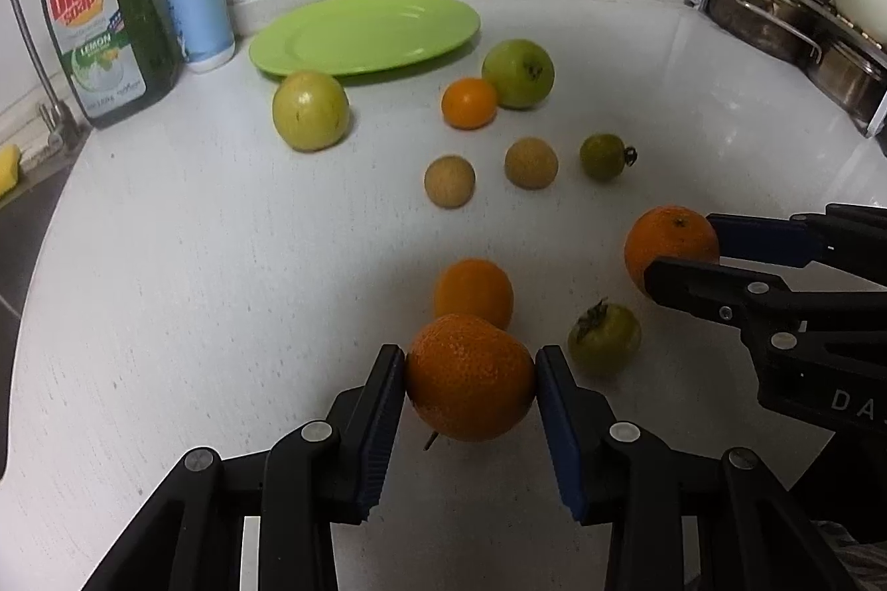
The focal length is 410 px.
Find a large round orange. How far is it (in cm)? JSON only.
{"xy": [470, 379], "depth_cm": 10.3}
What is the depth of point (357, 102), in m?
0.278
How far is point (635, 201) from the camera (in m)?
0.225
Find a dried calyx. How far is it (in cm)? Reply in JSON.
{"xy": [597, 318], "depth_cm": 14.6}
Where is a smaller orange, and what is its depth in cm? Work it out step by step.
Pixel: (472, 292)
Endpoints: (435, 284), (514, 297)
Apparent size = √((514 − 435)² + (297 − 284)²) = 80 px
True size ≈ 3.1 cm
Distance from the camera = focal length × true size / apparent size = 410 × 3.1 / 80 = 15.9 cm
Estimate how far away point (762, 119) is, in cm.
31.6
